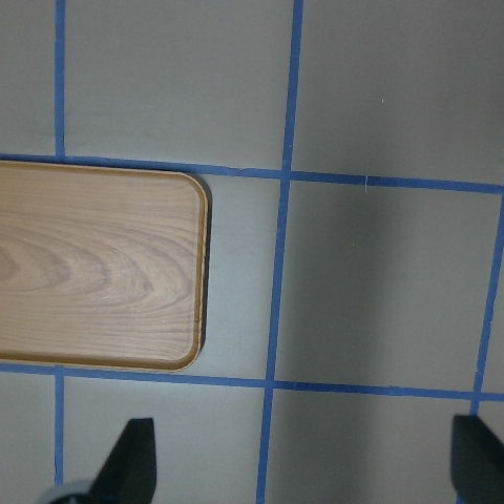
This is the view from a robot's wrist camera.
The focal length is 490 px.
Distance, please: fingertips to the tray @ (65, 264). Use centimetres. 44.2cm, roughly.
